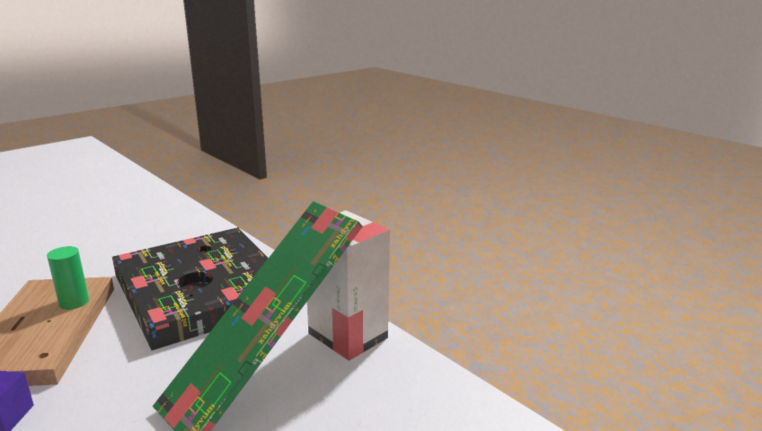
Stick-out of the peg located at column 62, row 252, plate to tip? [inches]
2.4
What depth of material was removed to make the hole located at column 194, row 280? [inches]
0.5
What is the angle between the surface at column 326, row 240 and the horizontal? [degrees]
37
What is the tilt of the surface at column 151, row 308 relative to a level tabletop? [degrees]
0
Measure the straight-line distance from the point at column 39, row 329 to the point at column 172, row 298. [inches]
5.2
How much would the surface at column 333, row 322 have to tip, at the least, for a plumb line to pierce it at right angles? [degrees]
90
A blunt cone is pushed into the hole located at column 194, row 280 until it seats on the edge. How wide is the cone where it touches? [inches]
1.6
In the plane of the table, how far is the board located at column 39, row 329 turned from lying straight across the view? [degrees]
84
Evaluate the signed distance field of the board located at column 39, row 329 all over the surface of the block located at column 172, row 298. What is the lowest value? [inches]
0.3
